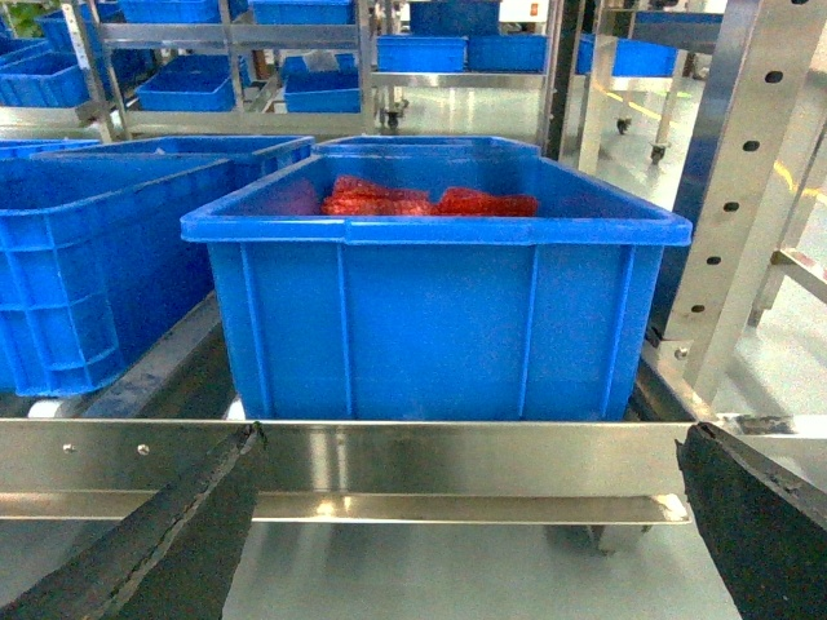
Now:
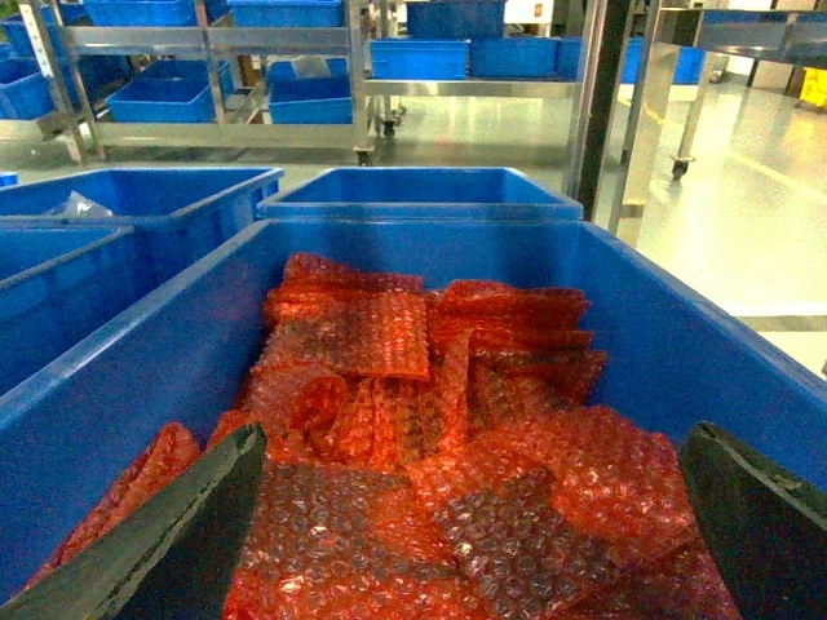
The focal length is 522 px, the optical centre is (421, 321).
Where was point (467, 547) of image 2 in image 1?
hidden
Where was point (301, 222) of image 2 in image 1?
[344, 157]
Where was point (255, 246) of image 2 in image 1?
[317, 166]
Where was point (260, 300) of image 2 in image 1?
[318, 203]
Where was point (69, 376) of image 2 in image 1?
[257, 189]
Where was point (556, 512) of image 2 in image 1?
hidden
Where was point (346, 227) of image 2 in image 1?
[376, 160]
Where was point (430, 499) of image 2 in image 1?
hidden
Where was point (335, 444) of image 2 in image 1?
hidden
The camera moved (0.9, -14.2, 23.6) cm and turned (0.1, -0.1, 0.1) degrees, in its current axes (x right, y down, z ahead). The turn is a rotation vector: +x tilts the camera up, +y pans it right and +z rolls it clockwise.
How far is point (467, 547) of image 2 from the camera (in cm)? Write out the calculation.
Same point in image 1: hidden, so can't triangulate
Depth ≈ 23.2 cm
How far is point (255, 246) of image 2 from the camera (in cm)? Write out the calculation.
Same point in image 1: (317, 166)
Lens distortion: small
Corrected for the turn = (317, 166) rotated by (-0.1, 0.1, -0.1) degrees = (318, 167)
Shift in y = 167 − 246 = -79 px
Pixels from centre = 167 − 321 = -154 px
Depth = (focal length × move down − pixels from centre × move ahead) ÷ shift = (522 × (-14.2) − (-154) × 23.6) ÷ (-79) = (-7412.4 − (-3634.4)) ÷ (-79) = -3778 ÷ (-79) = 47.8 cm
